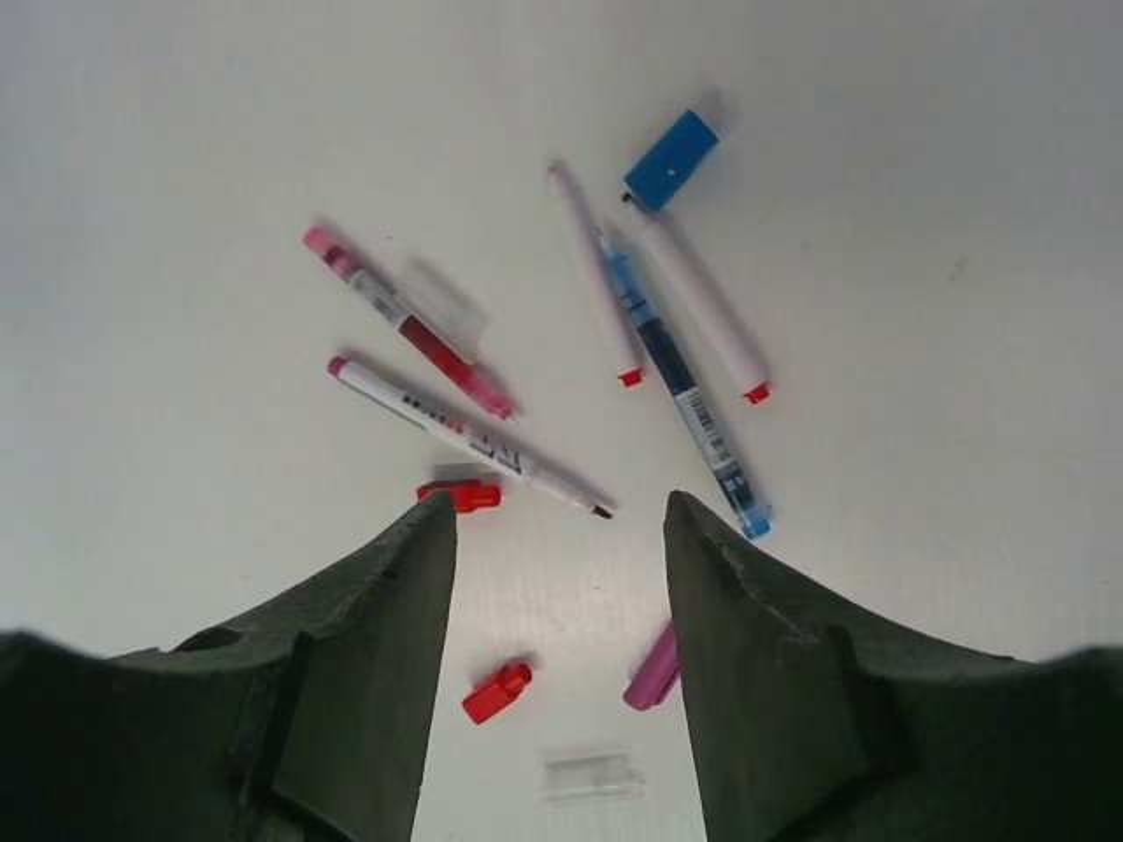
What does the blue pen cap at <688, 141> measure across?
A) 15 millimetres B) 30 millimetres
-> A
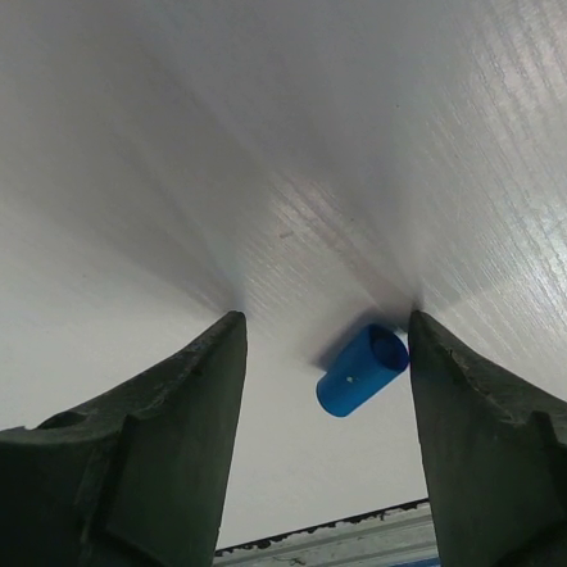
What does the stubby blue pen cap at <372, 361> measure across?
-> 17 millimetres
